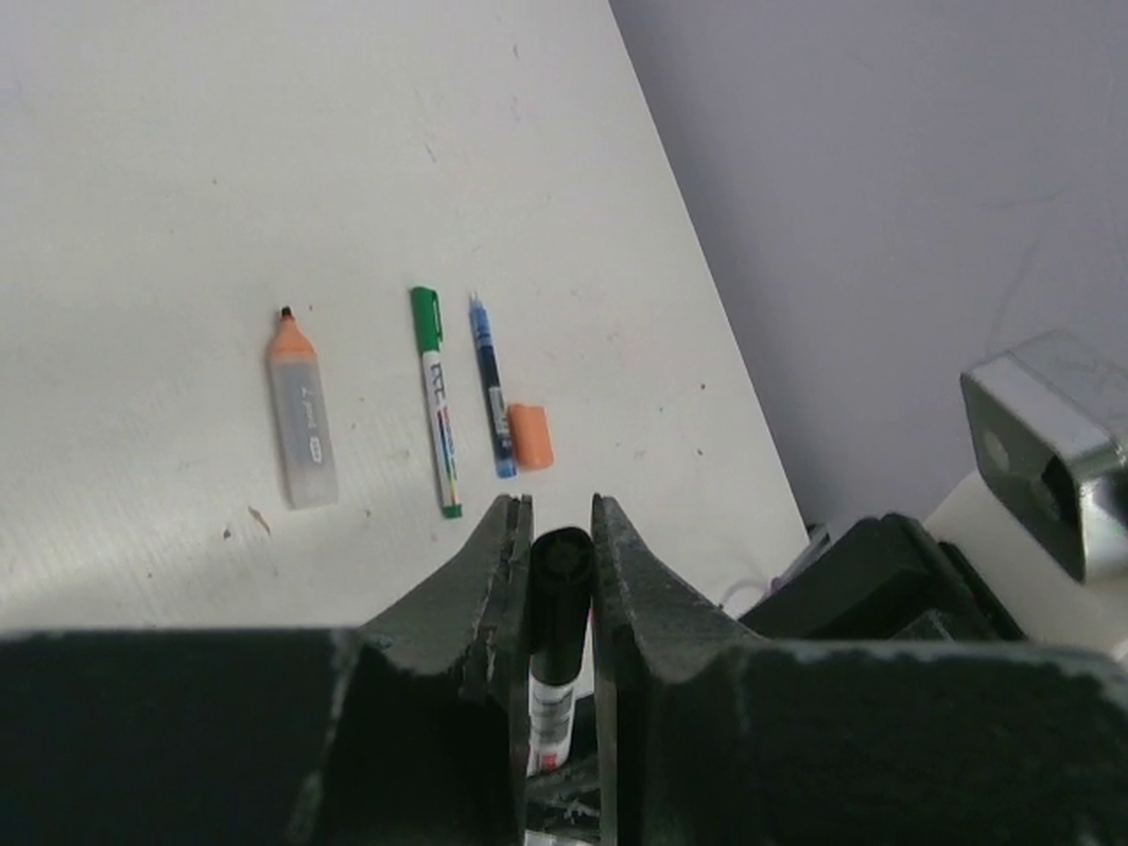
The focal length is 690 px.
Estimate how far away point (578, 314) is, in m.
0.52
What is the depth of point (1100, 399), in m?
0.13
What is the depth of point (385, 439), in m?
0.39
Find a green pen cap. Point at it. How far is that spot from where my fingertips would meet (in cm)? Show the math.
Where the fingertips would meet: pixel (565, 514), depth: about 14.9 cm
Green pen cap: pixel (425, 300), depth: about 41.5 cm
Forward = object depth - fingertip depth = 41.5 - 14.9 = 26.6 cm
Right of the fingertips: about -8.3 cm
Down from the fingertips: about -9.6 cm
Total distance = sqrt(forward^2 + right^2 + down^2) = sqrt(26.6^2 + (-8.3)^2 + (-9.6)^2) = 29.5 cm
